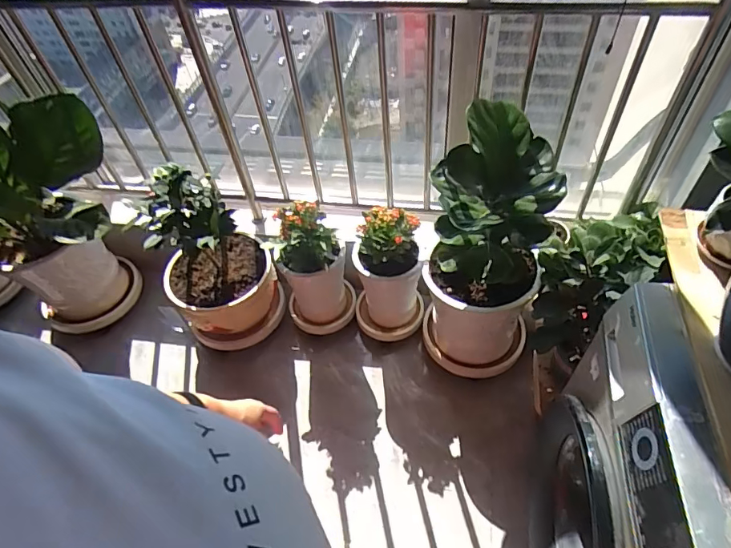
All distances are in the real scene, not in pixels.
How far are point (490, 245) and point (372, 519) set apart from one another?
0.835 meters

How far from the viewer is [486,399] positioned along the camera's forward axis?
146.2 centimetres

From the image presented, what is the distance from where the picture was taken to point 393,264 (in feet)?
4.754

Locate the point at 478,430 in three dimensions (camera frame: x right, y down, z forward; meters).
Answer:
(0.350, 0.483, 1.423)

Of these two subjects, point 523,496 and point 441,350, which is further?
point 441,350

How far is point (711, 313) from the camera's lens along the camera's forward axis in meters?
0.679

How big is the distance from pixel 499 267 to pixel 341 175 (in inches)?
32.04

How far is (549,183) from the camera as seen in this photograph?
3.253ft

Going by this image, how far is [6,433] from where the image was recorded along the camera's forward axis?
196 mm

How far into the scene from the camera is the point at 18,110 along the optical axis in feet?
5.115

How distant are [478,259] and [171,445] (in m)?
1.098

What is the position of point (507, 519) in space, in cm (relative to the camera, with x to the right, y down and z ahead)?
(39.7, 68.1, 127.3)

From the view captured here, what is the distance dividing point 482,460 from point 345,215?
90.1cm

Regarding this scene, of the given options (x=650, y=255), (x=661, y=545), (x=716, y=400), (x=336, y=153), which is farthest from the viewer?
(x=336, y=153)

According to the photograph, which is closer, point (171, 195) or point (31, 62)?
point (171, 195)

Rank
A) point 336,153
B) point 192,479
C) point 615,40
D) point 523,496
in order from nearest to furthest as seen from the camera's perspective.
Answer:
1. point 192,479
2. point 615,40
3. point 523,496
4. point 336,153

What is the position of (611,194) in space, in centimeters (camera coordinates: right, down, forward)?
(91.0, -29.4, 167.3)

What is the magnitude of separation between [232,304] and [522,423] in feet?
3.200

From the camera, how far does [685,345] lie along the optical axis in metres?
0.649

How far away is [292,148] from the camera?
6.279 ft

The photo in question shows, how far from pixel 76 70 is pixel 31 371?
1.605 meters

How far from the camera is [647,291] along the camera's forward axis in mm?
715

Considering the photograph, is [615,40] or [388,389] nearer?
[615,40]
